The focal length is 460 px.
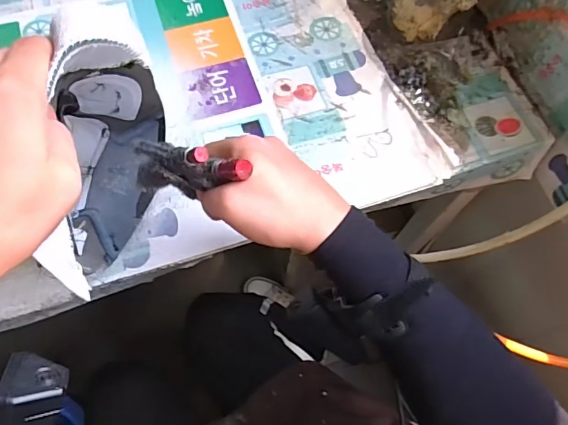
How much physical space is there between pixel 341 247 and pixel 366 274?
2.6cm

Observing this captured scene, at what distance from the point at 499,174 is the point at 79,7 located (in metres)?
0.50

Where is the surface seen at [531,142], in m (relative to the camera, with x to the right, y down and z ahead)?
(0.281, -0.080, 0.531)

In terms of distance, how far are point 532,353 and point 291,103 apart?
0.37m

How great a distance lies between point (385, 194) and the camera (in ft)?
1.65

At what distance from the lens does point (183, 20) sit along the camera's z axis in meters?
0.58

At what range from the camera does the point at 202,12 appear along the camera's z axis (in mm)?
589

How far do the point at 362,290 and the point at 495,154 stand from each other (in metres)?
0.30

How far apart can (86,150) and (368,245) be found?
0.32 m

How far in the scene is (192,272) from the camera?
1.20 m

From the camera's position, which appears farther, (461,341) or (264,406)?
(264,406)

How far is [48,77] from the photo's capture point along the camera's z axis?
230 millimetres

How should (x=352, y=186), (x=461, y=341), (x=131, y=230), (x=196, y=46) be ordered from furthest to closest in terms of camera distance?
1. (x=196, y=46)
2. (x=352, y=186)
3. (x=131, y=230)
4. (x=461, y=341)

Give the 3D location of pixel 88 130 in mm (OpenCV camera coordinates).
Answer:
(-205, -87, 473)

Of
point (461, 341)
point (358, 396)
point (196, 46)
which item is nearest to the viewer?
point (461, 341)

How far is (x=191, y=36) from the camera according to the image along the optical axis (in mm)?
573

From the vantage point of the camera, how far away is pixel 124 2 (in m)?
0.59

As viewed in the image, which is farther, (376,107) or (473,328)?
(376,107)

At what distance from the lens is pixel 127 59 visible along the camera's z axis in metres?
0.31

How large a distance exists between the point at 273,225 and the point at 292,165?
0.05 metres

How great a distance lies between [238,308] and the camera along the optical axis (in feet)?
2.44

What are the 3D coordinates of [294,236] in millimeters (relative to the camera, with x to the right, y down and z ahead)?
(7, 16, 318)

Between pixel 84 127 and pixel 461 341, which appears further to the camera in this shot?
pixel 84 127
